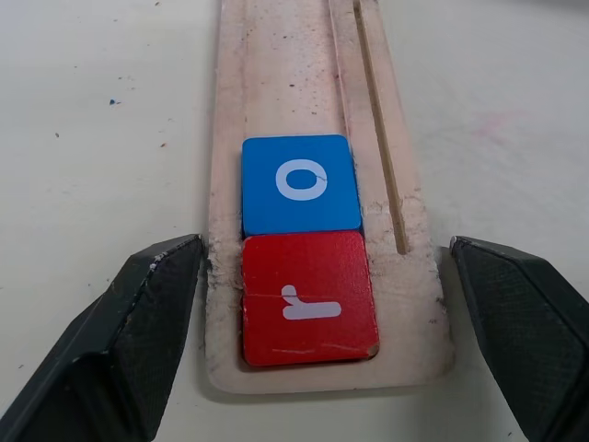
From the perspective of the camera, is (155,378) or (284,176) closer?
(155,378)

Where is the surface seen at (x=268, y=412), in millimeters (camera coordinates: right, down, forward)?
(-6, 45, 87)

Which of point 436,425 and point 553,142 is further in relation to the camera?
point 553,142

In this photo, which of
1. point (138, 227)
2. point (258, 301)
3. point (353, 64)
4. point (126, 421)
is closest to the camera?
point (126, 421)

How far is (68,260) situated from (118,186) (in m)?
0.026

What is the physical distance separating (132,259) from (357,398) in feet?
0.205

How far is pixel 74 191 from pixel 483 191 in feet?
0.417

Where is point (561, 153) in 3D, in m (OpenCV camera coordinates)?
(0.089, -0.024, 0.118)

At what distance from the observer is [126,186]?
111 mm

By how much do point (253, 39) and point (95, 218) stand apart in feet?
0.275

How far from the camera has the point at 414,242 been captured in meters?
0.098

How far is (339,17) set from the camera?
0.445 ft

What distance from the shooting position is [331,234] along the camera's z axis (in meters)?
0.093

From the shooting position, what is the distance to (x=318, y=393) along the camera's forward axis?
0.291 ft

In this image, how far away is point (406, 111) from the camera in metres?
0.123

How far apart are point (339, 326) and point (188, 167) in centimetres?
6.8

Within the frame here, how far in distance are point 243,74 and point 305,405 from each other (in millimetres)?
106

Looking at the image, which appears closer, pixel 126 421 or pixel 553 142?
pixel 126 421

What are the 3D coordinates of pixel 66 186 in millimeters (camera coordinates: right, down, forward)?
(-71, -12, 111)

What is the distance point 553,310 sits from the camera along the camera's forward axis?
0.063 meters

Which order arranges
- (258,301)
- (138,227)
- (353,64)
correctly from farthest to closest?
1. (353,64)
2. (138,227)
3. (258,301)

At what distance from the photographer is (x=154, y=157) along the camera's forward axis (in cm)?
11.6

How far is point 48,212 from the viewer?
10.7cm
